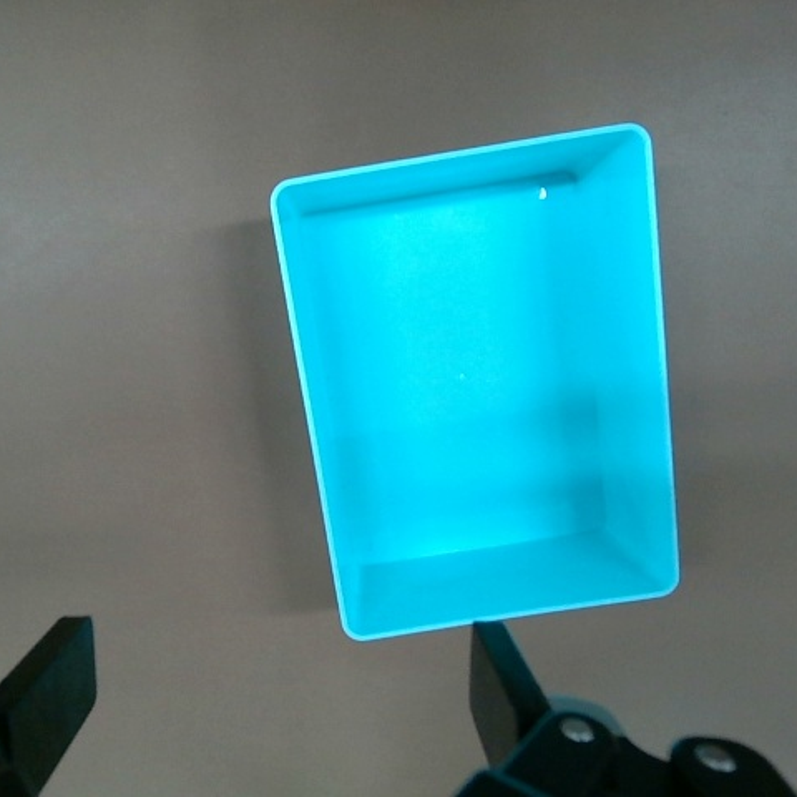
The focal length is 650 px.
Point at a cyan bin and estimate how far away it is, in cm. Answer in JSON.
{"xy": [477, 384], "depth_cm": 51.5}
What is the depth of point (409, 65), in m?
0.475
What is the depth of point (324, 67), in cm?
47.6
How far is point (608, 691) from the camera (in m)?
0.551
